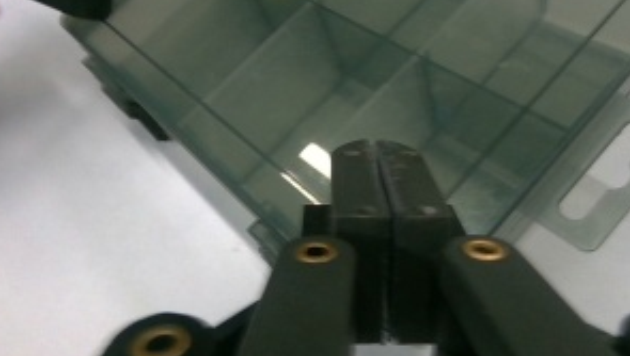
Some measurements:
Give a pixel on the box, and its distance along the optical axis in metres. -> x=443, y=33, 0.14 m
